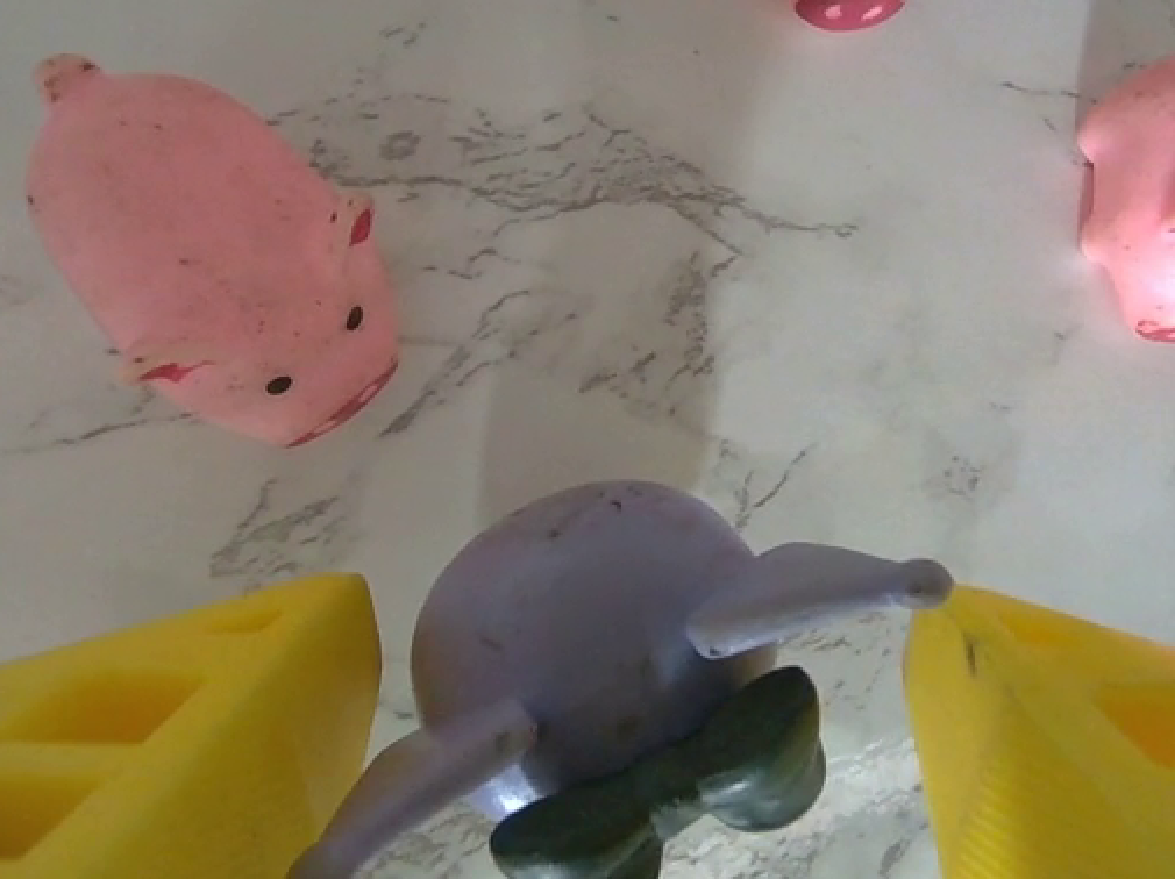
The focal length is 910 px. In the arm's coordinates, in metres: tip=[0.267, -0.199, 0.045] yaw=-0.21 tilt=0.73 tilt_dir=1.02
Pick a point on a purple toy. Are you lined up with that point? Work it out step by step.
Purple toy: at (606, 622)
Going straight down, the gripper lands at: (645, 628)
Error right in the image ≈ -0.008 m
Error up in the image ≈ 0.002 m
Image right, in the arm's axes = (cos(yaw), sin(yaw)) = (cos(-0.21), sin(-0.21)) = (0.978, -0.208)
Image up, in the arm's axes = (-sin(yaw), cos(yaw)) = (0.208, 0.978)
Move = error right × image right + error up × image up = -0.008 × (0.978, -0.208) + 0.002 × (0.208, 0.978) = (-0.007, 0.004) m
Target = tip + move = (0.267, -0.199) + (-0.007, 0.004) = (0.260, -0.195) m
Length of the move = √((-0.007)² + 0.004²) = 0.008 m
Lined up (within 0.02 m)? 0.008 < 0.02, so yes
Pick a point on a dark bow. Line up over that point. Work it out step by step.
Dark bow: at (585, 847)
Going straight down, the gripper lands at: (645, 628)
Error right in the image ≈ -0.010 m
Error up in the image ≈ -0.014 m
Image right, in the arm's axes = (cos(yaw), sin(yaw)) = (cos(-0.21), sin(-0.21)) = (0.978, -0.208)
Image up, in the arm's axes = (-sin(yaw), cos(yaw)) = (0.208, 0.978)
Move = error right × image right + error up × image up = -0.010 × (0.978, -0.208) + (-0.014) × (0.208, 0.978) = (-0.013, -0.012) m
Target = tip + move = (0.267, -0.199) + (-0.013, -0.012) = (0.254, -0.211) m
Length of the move = √((-0.013)² + (-0.012)²) = 0.018 m
Lined up before moving (within 0.02 m)? 0.018 < 0.02, so yes
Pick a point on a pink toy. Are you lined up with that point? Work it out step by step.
Pink toy: at (217, 261)
Going straight down, the gripper lands at: (645, 628)
Error right in the image ≈ -0.046 m
Error up in the image ≈ 0.038 m
Image right, in the arm's axes = (cos(yaw), sin(yaw)) = (cos(-0.21), sin(-0.21)) = (0.978, -0.208)
Image up, in the arm's axes = (-sin(yaw), cos(yaw)) = (0.208, 0.978)
Move = error right × image right + error up × image up = -0.046 × (0.978, -0.208) + 0.038 × (0.208, 0.978) = (-0.037, 0.047) m
Target = tip + move = (0.267, -0.199) + (-0.037, 0.047) = (0.230, -0.152) m
Length of the move = √((-0.037)² + 0.047²) = 0.060 m
Lined up (within 0.02 m)? 0.060 ≥ 0.02, so no
